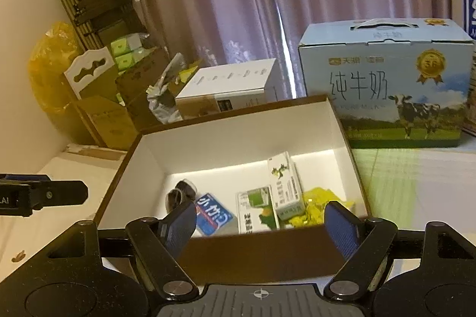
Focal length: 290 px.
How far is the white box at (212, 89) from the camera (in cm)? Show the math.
Physical size ≈ 20.4 cm
Edge pixels: (176, 97), (278, 77)
Size in the image = √((278 − 176)² + (97 − 77)²) = 104 px
Depth = focal length × physical size ÷ size in the image = 290 × 20.4 ÷ 104 = 56.9 cm
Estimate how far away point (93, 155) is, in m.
1.292
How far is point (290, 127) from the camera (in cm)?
48.5
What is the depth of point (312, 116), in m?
0.472
